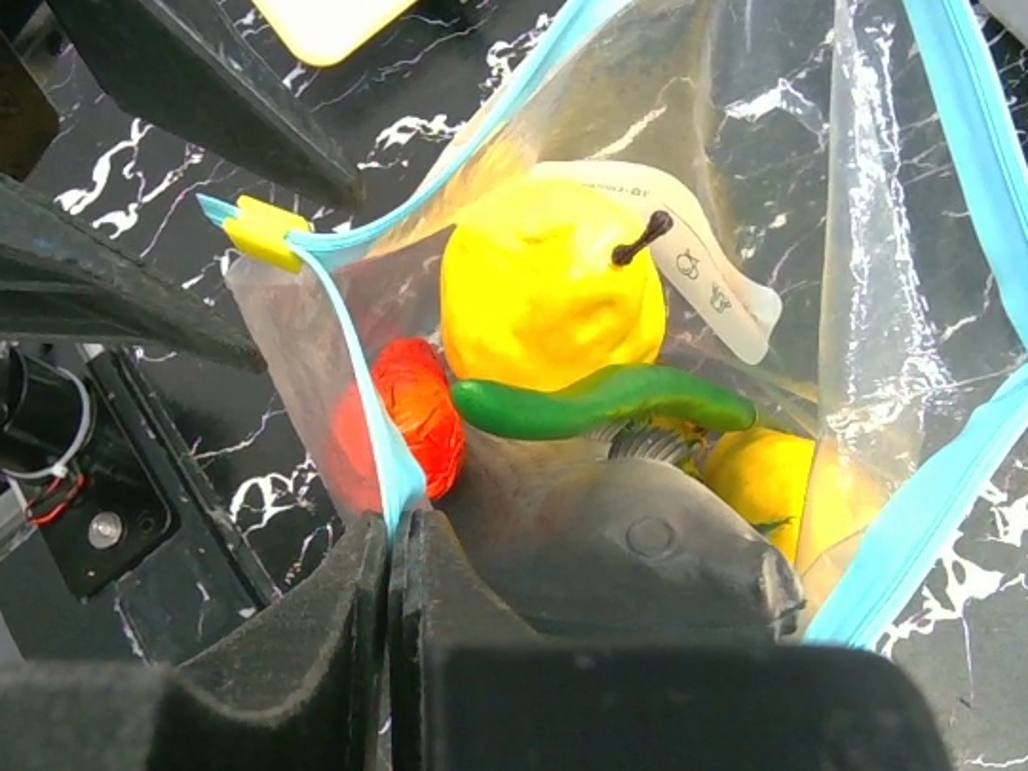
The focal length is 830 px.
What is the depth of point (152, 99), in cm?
18.8
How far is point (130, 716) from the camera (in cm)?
3.5
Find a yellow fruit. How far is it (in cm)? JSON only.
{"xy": [553, 314], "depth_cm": 19.1}
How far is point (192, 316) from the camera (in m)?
0.165
